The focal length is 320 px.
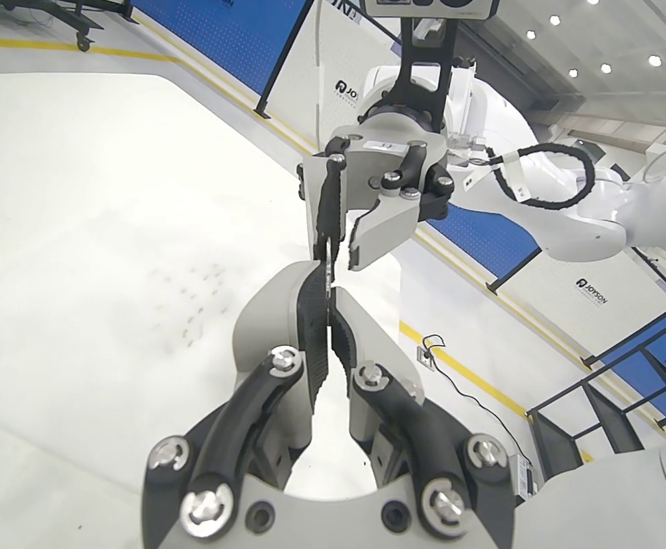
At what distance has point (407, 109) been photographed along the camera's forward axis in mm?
232

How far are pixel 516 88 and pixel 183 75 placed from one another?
629.9cm

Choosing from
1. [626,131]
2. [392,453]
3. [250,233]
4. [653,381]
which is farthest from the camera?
[626,131]

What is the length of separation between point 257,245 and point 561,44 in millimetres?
7178

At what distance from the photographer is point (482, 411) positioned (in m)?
1.852

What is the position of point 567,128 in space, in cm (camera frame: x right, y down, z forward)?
(425.8, -266.7, 574.9)

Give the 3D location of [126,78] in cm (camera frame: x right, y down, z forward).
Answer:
(-33.6, -31.9, 52.6)

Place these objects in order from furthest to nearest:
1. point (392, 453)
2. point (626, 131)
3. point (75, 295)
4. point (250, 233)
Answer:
point (626, 131), point (250, 233), point (75, 295), point (392, 453)

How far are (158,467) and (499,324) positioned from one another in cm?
345.4

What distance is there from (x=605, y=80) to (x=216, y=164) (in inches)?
288.44

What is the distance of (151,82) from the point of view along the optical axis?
1.880 feet

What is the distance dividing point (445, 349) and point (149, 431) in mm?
2125

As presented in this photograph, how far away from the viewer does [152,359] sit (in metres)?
0.237

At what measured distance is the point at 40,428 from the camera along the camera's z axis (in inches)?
6.70

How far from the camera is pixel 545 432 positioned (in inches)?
75.41

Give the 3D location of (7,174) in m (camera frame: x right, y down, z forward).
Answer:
(-0.283, -0.088, 0.270)

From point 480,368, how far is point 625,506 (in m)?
2.143

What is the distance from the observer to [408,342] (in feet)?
6.211

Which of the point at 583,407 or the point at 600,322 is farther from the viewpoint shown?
the point at 600,322

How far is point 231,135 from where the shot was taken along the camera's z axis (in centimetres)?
62.3

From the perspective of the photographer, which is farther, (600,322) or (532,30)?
(532,30)

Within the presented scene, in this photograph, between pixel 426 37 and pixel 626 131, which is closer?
pixel 426 37

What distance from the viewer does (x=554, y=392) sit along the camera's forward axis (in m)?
2.701
